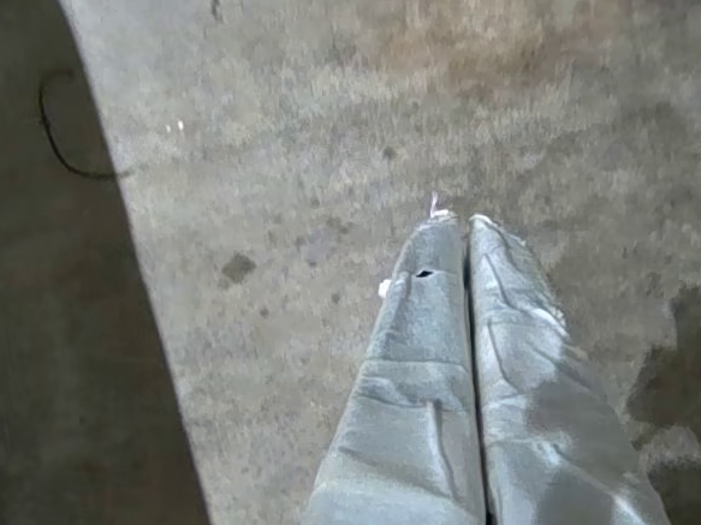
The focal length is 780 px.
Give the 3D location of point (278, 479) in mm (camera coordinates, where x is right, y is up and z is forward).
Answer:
(-53, -161, 573)

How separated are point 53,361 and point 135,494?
11.6cm

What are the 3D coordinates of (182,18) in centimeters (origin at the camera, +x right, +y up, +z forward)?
(-12.3, 17.9, 58.1)

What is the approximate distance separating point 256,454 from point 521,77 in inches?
13.24

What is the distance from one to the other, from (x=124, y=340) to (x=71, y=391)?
5.5cm

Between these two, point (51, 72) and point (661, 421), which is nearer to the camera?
point (661, 421)

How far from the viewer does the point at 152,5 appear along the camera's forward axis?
58.2 cm

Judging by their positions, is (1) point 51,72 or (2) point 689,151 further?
(1) point 51,72

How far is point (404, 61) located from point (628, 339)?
0.26 metres

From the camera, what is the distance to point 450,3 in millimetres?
563

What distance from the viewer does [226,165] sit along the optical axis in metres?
0.58

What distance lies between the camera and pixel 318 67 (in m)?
0.57

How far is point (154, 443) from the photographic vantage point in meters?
0.58

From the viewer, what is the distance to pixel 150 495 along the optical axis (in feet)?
1.90

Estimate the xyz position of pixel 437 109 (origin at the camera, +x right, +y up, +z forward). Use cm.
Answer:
(6.3, 11.0, 56.4)

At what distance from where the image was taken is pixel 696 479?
54.7 cm

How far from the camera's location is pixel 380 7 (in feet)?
1.86

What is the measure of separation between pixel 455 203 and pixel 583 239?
96 millimetres

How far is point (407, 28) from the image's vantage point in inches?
22.29
